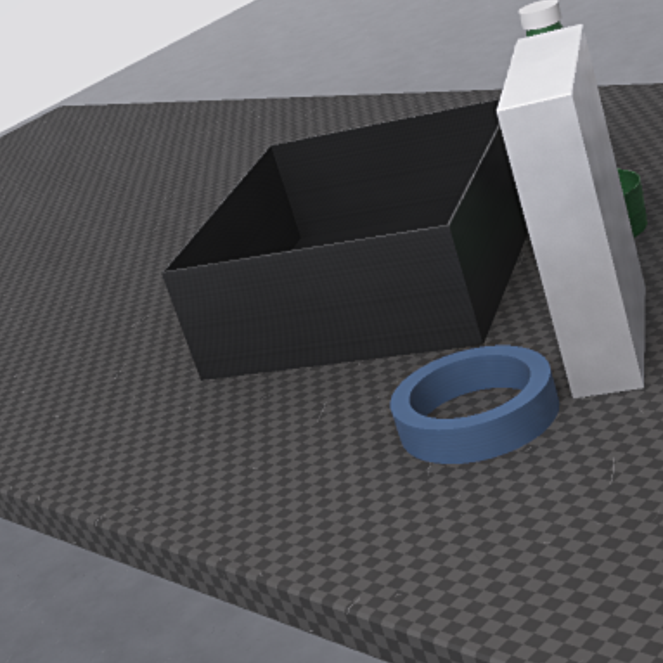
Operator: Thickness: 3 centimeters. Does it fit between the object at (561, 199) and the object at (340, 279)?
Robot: Yes.
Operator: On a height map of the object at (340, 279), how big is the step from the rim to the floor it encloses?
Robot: 9 centimeters.
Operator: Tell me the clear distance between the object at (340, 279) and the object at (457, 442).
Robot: 5 centimeters.
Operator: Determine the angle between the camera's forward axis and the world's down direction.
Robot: 66°.
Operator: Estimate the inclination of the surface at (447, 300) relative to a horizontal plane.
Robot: 90°.
